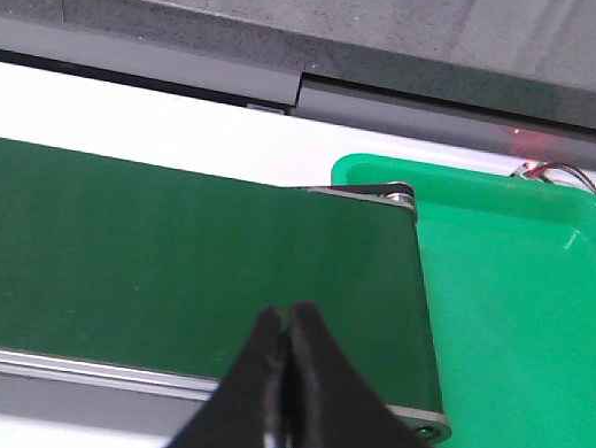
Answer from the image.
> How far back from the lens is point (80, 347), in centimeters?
28.2 centimeters
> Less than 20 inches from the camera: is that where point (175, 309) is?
yes
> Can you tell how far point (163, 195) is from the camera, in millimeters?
362 millimeters
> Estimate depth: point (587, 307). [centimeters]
46.1 centimeters
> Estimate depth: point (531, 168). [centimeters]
57.4 centimeters
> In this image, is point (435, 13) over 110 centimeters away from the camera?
no
